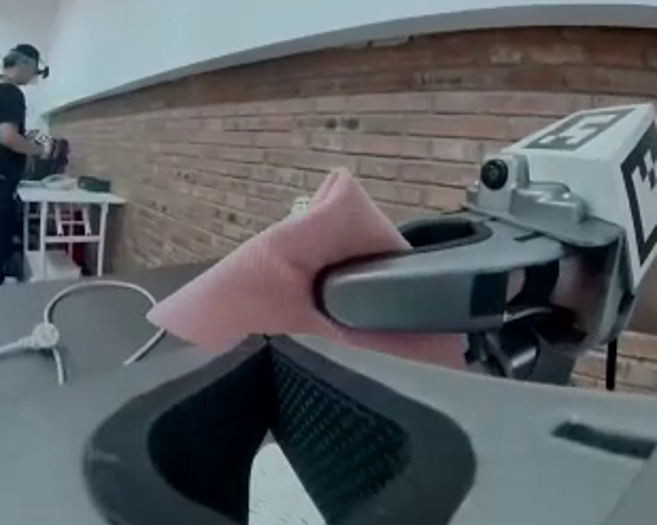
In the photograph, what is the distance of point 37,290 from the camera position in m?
0.508

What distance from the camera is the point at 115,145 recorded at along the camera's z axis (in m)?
1.770

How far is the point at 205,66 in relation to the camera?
1065 mm

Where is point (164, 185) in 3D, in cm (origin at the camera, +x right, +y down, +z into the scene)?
(-82.8, -36.6, 146.2)

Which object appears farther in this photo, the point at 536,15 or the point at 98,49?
the point at 98,49

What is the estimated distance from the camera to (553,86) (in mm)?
609

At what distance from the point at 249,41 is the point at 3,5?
4690 mm

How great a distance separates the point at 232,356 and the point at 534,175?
0.555 ft

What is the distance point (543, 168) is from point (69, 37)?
4032 mm

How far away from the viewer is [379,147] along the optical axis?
86.1cm

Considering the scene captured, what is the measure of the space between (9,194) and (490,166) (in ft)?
7.635

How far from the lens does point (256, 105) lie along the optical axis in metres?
1.061

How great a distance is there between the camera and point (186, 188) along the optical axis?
135.6 centimetres

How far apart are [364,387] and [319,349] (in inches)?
1.03

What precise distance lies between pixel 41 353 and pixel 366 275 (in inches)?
19.80

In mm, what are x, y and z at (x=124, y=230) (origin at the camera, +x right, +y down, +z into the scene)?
(-1273, -151, 1772)

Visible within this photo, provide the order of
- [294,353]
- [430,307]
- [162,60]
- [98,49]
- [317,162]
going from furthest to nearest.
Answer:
[98,49] > [162,60] > [317,162] > [430,307] > [294,353]

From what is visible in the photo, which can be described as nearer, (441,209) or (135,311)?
(135,311)

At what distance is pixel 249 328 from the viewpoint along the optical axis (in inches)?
5.04

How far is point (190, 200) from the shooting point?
134.9cm

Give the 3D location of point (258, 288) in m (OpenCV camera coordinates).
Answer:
(-0.027, 0.010, 0.124)

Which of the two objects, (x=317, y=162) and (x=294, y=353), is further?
(x=317, y=162)

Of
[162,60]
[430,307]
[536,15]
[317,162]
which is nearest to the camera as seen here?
[430,307]
